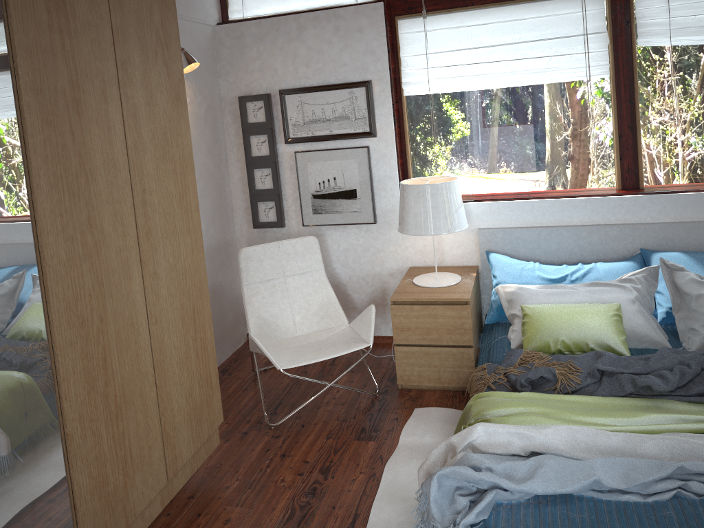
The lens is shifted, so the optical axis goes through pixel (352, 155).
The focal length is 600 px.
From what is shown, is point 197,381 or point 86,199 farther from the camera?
point 197,381

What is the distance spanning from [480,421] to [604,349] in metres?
0.86

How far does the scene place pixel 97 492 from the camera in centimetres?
189

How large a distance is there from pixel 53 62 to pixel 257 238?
8.04 ft

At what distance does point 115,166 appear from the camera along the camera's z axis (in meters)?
2.08

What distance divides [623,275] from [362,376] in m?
1.55

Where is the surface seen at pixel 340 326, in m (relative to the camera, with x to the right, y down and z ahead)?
(-0.07, 0.99, 3.47)

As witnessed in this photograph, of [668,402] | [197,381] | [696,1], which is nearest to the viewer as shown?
[668,402]

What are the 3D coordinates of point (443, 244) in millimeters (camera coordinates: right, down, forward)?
(572, 561, 3768)

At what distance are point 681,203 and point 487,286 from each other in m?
1.19

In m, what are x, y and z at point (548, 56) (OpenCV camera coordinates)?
(1.17, -0.59, 3.58)

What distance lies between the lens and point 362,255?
3922mm

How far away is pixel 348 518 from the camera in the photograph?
7.53 feet

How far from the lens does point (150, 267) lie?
7.33 ft

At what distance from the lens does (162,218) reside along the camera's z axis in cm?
233

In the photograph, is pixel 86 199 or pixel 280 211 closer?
pixel 86 199

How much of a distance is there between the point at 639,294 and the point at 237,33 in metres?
2.85

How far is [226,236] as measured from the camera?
4022 mm

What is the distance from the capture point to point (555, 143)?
12.0 ft

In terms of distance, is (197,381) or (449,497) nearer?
(449,497)

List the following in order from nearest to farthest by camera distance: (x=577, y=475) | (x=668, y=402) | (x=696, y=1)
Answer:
(x=577, y=475)
(x=668, y=402)
(x=696, y=1)

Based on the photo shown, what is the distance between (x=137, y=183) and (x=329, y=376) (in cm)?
190

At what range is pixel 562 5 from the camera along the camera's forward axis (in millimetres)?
3536
